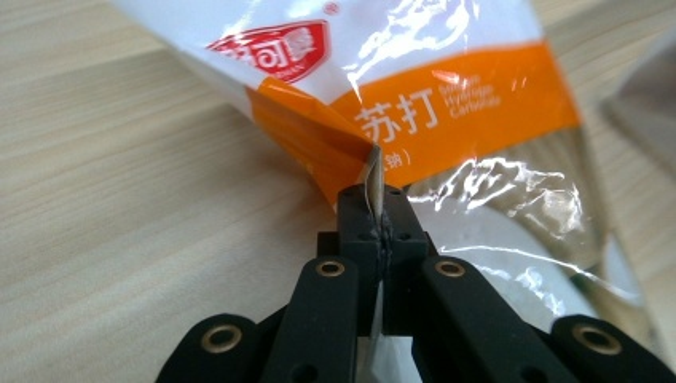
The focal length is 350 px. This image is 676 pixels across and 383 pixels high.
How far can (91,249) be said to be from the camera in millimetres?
118

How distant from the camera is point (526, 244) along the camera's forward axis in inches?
5.08

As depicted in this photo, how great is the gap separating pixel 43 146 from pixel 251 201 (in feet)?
0.27

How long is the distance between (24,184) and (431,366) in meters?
0.15

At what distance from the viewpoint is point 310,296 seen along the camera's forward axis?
6.4 centimetres

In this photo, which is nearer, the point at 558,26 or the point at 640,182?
the point at 640,182

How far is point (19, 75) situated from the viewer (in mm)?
146

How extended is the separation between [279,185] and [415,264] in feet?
0.25

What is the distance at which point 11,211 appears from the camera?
120mm

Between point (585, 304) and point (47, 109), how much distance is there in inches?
8.54

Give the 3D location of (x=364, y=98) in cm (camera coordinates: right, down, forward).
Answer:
(1.0, -3.6, 13.3)

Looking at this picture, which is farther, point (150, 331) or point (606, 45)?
point (606, 45)

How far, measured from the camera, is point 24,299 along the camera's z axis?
0.358 ft

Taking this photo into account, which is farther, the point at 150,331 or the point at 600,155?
the point at 600,155

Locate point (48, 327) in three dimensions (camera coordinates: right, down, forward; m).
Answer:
(-0.090, 0.042, 0.106)

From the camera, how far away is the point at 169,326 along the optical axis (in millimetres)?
111

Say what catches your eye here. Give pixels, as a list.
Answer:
- bag [445, 102]

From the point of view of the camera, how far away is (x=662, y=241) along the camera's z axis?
0.15m
